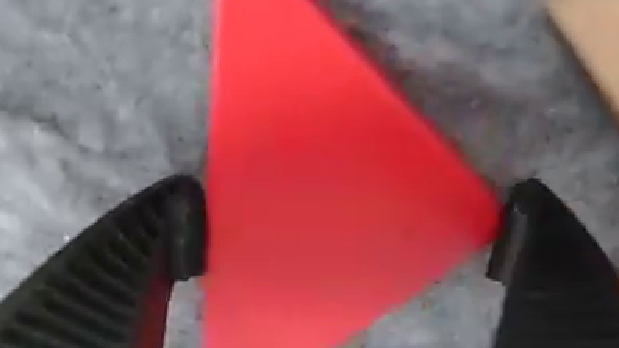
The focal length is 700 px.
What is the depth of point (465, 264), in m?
0.124
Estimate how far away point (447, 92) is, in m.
0.108
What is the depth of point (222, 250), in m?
0.116
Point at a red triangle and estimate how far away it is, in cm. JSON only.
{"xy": [341, 202], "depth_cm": 11.1}
